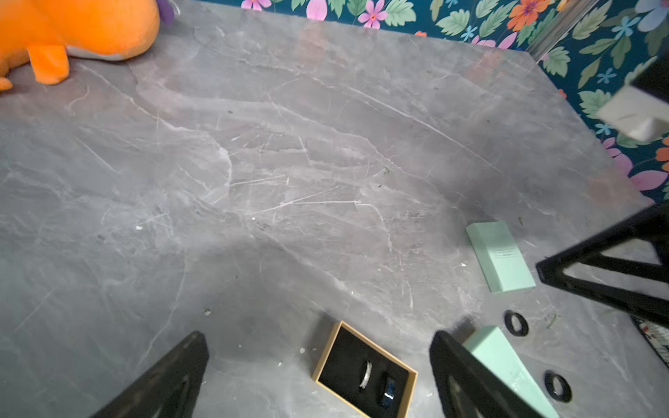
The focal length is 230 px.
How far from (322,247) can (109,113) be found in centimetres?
28.7

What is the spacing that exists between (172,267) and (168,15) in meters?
0.312

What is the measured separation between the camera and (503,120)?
445 mm

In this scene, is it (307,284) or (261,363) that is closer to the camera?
(261,363)

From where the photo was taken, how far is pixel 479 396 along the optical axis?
0.243ft

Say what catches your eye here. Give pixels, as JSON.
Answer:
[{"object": "pale ring", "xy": [367, 374]}, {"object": "dark ring", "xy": [389, 388]}]

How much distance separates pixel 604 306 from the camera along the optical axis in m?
0.302

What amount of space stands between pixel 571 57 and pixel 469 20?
0.253 metres

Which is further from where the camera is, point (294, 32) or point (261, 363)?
point (294, 32)

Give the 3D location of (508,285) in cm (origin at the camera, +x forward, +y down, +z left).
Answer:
(26.9, 8.1, -21.2)

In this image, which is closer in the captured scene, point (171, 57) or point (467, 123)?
point (171, 57)

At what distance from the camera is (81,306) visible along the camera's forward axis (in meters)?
0.192

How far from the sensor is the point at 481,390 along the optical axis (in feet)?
0.239

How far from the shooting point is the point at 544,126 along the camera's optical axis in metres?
0.467

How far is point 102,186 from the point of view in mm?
237

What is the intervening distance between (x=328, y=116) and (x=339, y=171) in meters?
0.093

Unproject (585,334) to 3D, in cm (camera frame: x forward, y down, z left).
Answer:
(27.9, 13.8, -31.0)

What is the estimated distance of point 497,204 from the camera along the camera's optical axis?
342 mm
